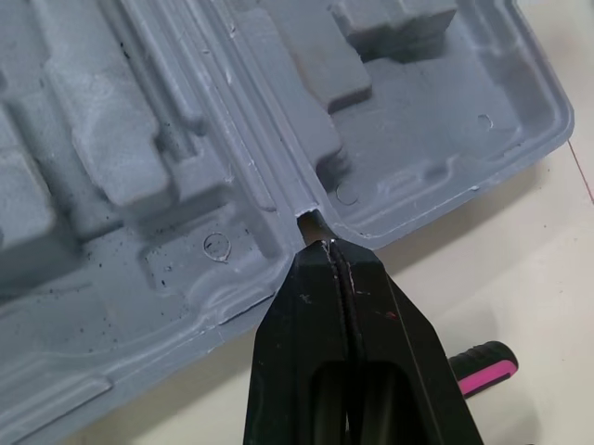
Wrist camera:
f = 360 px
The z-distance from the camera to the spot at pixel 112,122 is 97 millimeters.
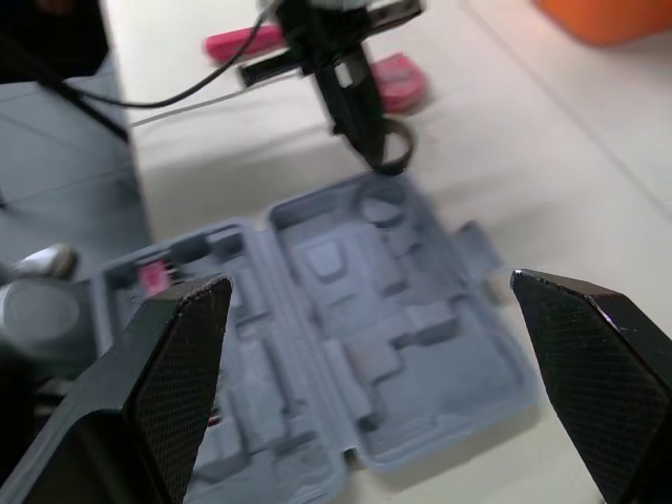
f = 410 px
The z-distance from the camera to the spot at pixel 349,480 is 243 millimeters.
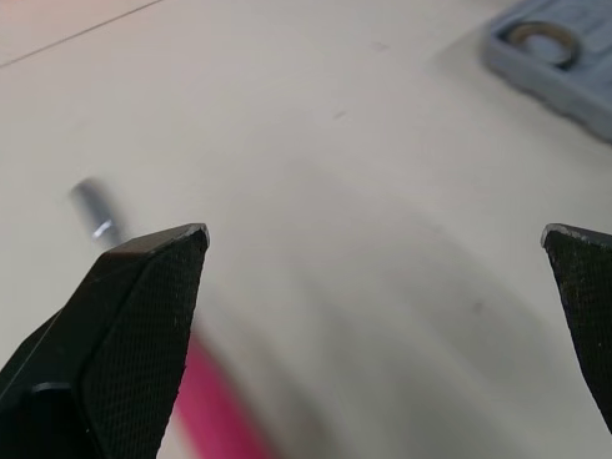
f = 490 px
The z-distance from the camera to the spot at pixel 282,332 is 199 millimeters.
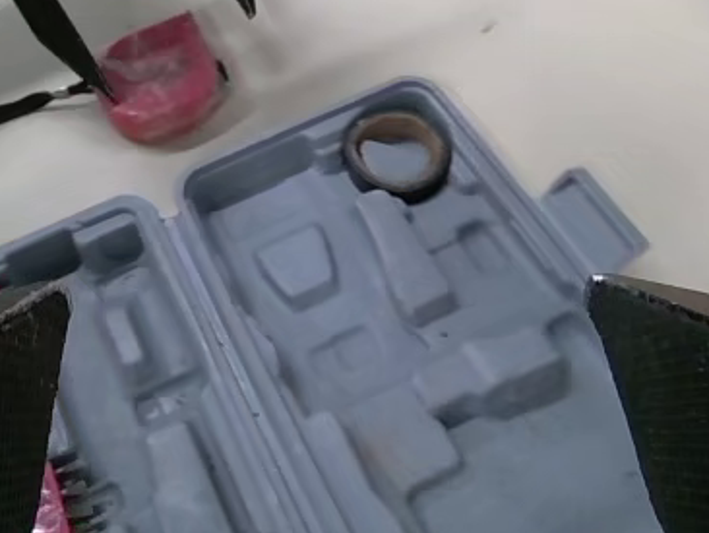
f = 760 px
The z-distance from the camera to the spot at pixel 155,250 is 287 millimeters.
